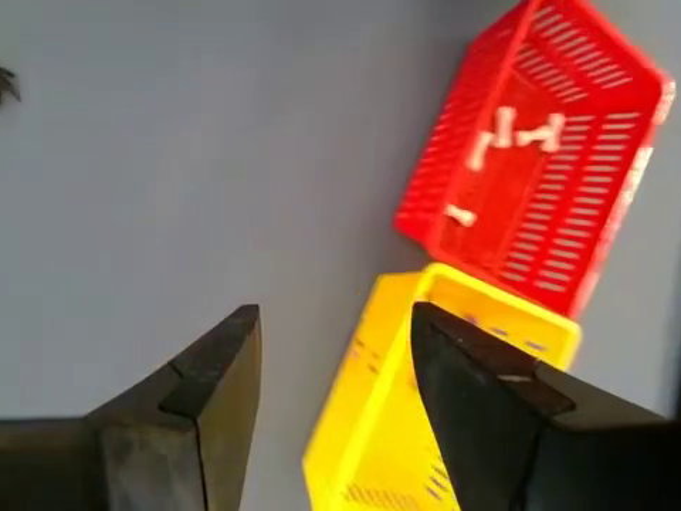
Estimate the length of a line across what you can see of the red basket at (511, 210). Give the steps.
Real span ≈ 11.7 cm
Edge pixels: (447, 102), (636, 185)
Span in the image = √((636 - 447)² + (185 - 102)²) = 206 px
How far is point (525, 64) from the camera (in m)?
0.281
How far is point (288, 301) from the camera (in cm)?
25.8
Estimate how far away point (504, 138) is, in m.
0.287
